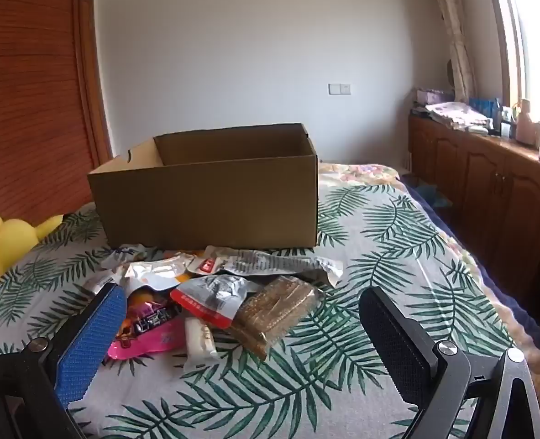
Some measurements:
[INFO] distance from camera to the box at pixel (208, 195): 32 centimetres
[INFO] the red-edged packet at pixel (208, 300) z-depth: 25 centimetres
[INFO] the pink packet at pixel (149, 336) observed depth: 22 centimetres
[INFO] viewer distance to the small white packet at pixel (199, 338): 22 centimetres
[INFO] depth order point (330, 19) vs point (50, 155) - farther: Point (330, 19)
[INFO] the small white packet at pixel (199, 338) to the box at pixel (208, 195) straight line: 17 centimetres
